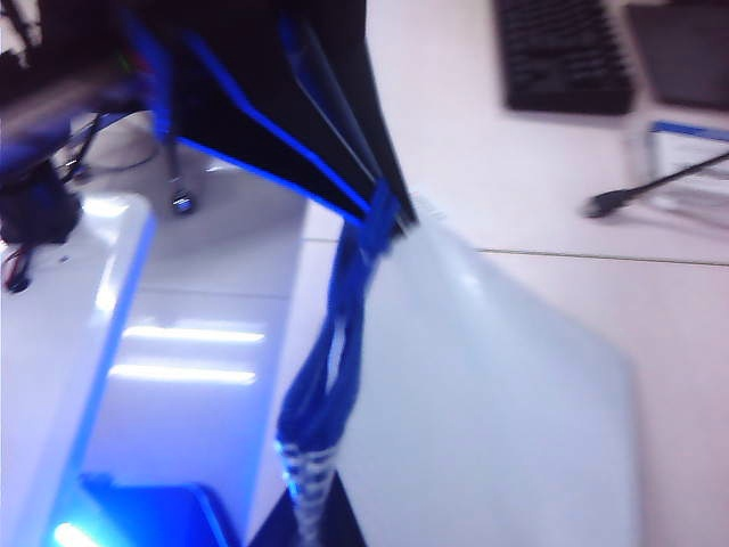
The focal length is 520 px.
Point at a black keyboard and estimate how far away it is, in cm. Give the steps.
Location: (564, 50)
Edges: (499, 58), (622, 58)
Apparent size = 622 - 499 = 123 px
True size ≈ 13.1 cm
Distance from the camera = focal length * true size / apparent size = 520 * 13.1 / 123 = 55.4 cm
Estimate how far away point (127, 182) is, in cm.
172.2
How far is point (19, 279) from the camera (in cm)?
41.9
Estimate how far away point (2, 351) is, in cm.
38.5
